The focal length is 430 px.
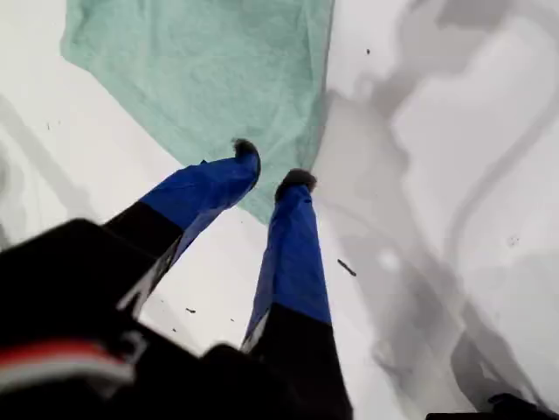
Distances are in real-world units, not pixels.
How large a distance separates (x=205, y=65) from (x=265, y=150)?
8.0cm

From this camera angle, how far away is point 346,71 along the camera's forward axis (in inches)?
10.78

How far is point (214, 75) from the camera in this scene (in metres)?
0.320

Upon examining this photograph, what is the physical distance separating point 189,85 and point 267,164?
9.2 cm

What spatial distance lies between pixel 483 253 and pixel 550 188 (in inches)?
1.91

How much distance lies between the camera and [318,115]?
288 millimetres

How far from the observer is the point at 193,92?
335 mm

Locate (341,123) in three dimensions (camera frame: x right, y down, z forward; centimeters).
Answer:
(4.2, -5.6, 28.0)

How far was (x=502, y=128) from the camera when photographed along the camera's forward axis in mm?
232

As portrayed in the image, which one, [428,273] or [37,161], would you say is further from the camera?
[37,161]

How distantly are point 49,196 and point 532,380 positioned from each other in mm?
456

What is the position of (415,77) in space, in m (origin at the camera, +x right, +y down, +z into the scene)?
(0.081, -0.077, 0.251)

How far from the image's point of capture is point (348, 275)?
0.293 m

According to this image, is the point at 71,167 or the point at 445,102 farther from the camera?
the point at 71,167

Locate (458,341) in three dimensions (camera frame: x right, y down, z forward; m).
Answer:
(0.110, 0.080, 0.263)

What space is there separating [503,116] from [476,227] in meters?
0.062

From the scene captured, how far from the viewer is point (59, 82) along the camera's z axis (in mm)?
418

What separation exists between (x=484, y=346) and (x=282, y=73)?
8.40 inches

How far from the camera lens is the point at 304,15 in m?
0.274

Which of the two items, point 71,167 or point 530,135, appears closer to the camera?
point 530,135

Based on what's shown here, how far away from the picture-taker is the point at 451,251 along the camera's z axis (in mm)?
255
